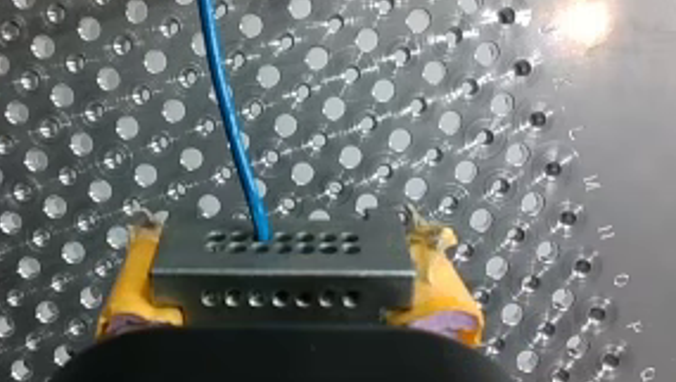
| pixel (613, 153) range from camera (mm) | 281 |
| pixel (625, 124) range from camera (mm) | 280 |
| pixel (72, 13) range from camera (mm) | 273 |
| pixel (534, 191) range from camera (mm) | 283 |
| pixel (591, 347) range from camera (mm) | 291 |
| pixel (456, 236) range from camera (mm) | 285 |
